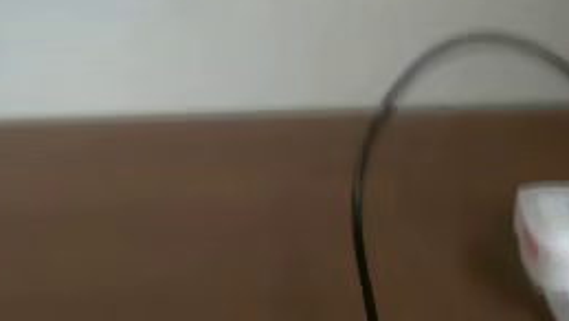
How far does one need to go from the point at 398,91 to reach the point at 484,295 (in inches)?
10.53

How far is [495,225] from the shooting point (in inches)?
18.43

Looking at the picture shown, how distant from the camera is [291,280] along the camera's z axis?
42.3 cm

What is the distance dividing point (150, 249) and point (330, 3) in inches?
10.48

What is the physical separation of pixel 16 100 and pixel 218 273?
0.319 m

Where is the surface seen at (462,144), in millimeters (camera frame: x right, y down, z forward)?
(140, -13, 574)

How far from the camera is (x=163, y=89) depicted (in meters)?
0.634

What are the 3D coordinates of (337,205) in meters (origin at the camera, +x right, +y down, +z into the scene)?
(0.036, 0.031, 0.496)

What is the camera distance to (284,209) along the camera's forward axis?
1.616ft

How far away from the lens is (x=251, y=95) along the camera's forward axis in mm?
636

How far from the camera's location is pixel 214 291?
415 mm

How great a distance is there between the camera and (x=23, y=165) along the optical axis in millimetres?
563

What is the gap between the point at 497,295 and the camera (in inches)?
15.91

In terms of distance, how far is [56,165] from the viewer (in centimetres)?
56.1

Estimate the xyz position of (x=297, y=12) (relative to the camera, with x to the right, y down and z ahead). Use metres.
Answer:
(0.010, -0.125, 0.601)
